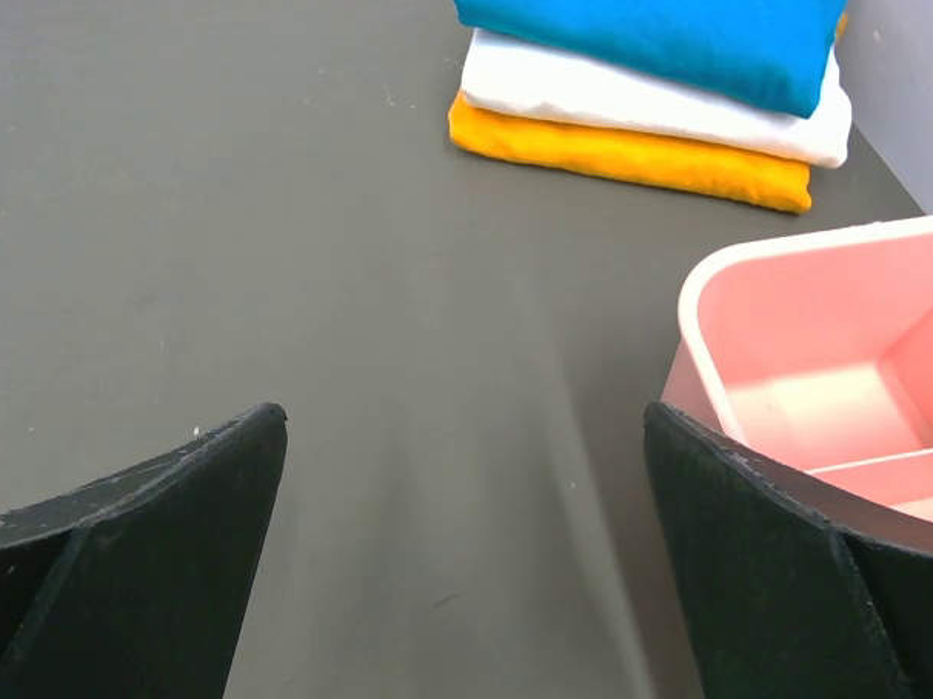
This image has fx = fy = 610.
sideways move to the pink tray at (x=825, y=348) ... Right by 13.7 centimetres.
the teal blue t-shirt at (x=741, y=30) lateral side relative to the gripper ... Right.
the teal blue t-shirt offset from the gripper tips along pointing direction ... 17.3 centimetres.
